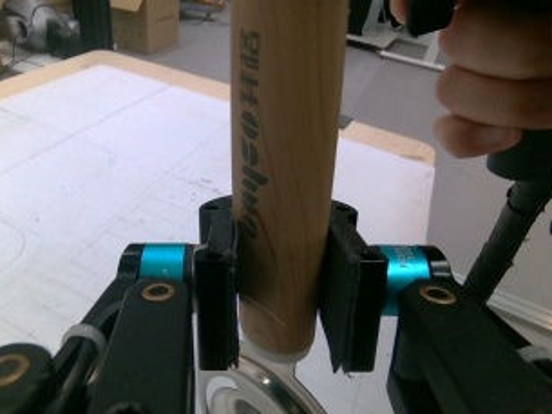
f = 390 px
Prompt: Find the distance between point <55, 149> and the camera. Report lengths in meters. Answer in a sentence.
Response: Point <55, 149> sits 0.387 m from the camera.

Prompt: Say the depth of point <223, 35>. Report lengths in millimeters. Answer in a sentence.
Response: Relative to the camera, point <223, 35> sits at a depth of 3015 mm.

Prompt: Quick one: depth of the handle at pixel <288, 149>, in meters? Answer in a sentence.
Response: The distance from the camera to the handle at pixel <288, 149> is 0.079 m.

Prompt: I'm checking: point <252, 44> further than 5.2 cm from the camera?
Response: yes

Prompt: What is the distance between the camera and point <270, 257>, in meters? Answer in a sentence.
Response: In camera coordinates, point <270, 257> has a depth of 0.088 m.

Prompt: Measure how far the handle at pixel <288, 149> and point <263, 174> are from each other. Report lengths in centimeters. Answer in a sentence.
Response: The vector from the handle at pixel <288, 149> to point <263, 174> has a length of 0.8 cm.

